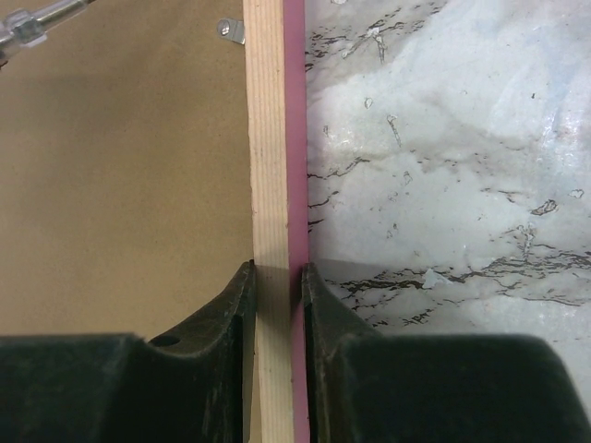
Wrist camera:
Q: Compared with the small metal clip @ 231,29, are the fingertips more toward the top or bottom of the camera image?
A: bottom
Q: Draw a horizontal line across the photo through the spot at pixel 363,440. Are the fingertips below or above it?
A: above
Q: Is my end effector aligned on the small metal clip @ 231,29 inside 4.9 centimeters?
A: nope
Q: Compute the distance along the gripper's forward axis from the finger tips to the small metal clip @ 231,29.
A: 6.5 centimeters
